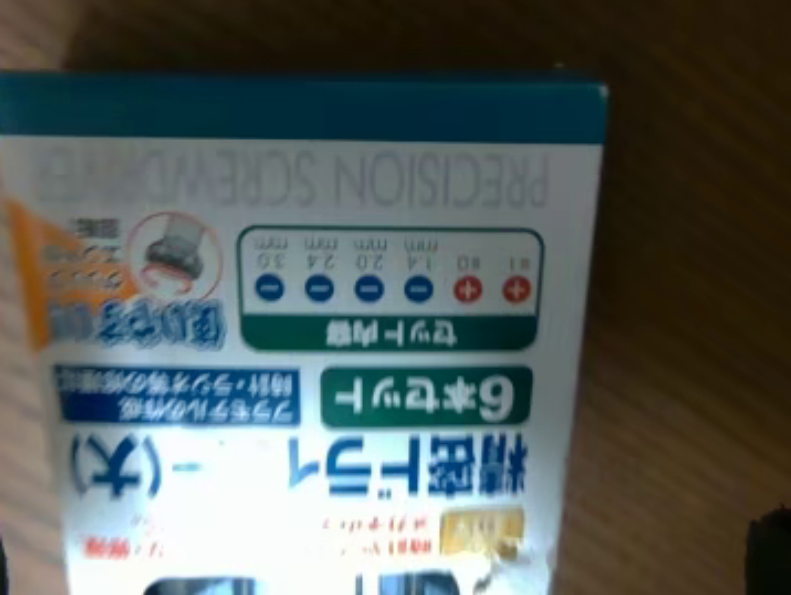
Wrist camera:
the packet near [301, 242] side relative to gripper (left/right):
Left
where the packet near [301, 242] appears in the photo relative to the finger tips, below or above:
Above
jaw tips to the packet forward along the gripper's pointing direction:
0.5 inches
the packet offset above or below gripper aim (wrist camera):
Up: 1.5 inches
